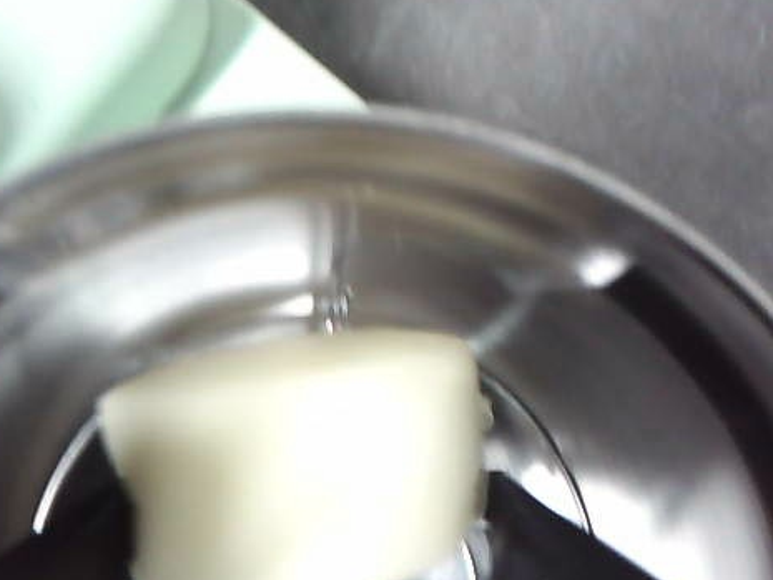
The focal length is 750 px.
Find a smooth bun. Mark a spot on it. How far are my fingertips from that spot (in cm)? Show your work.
Where the fingertips would meet: at (315, 499), depth ≈ 12.3 cm
Smooth bun: at (298, 472), depth ≈ 9.9 cm
Ahead = object depth - fingertip depth = 9.9 - 12.3 = -2.4 cm
Right of the fingertips ≈ -0.2 cm
Down from the fingertips ≈ -0.9 cm
Straight-line distance = √(ahead² + right² + down²) = √((-2.4)² + (-0.2)² + (-0.9)²) = 2.6 cm
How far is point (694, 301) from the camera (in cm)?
10.2
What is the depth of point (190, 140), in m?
0.09
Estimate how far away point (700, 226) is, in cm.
23.9
